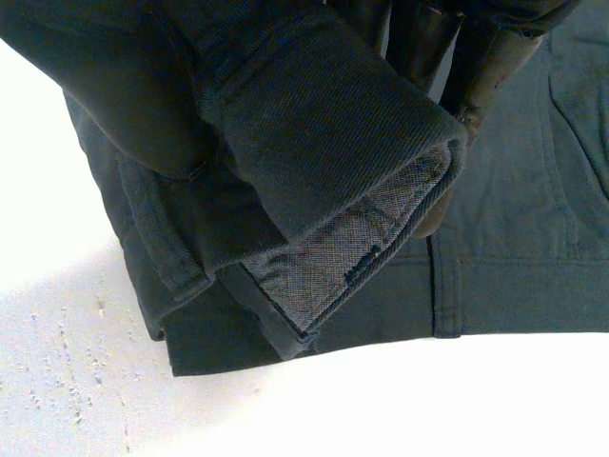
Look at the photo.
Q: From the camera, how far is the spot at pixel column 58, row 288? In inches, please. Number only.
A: 5.7
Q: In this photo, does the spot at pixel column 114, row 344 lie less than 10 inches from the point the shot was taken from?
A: Yes.
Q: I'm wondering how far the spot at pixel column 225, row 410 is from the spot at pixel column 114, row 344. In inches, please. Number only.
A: 2.1
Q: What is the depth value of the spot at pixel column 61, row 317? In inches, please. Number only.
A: 5.6
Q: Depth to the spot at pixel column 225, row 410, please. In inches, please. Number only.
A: 6.2
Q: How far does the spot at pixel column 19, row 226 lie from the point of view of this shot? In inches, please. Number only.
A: 5.7
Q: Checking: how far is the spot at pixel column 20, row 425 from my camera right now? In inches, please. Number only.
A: 5.1
